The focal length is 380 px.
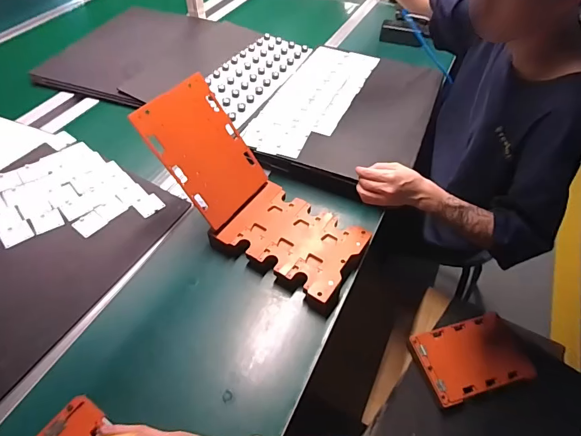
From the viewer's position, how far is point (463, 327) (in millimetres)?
929

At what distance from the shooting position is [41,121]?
91.4cm

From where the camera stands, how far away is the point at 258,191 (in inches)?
29.05

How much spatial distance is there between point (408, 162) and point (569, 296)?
1.030 metres

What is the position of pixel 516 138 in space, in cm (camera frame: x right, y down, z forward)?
(38.8, -13.7, 65.1)

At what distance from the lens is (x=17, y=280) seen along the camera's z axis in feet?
2.054

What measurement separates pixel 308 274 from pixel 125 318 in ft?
0.996

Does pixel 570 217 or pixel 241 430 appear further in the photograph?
pixel 570 217

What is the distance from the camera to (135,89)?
94.1 centimetres

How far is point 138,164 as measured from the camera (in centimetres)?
81.3

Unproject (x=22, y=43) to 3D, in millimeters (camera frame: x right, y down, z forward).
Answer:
(-844, -549, 1188)

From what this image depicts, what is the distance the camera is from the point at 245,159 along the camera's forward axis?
71.1 cm

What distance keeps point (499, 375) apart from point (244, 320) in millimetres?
608

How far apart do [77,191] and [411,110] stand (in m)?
0.743

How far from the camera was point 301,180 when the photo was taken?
0.817 meters

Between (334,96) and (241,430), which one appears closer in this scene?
(241,430)

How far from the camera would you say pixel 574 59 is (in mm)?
584

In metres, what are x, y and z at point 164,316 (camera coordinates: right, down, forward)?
(-0.207, 0.162, 0.622)

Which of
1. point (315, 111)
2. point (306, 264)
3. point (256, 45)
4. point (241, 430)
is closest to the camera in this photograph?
point (241, 430)

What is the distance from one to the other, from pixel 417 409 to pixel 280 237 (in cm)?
53.0

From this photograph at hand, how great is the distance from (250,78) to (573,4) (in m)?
0.718

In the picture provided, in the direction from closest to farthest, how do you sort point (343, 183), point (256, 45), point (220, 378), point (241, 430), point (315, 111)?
point (241, 430) → point (220, 378) → point (343, 183) → point (315, 111) → point (256, 45)

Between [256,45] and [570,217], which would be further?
[570,217]
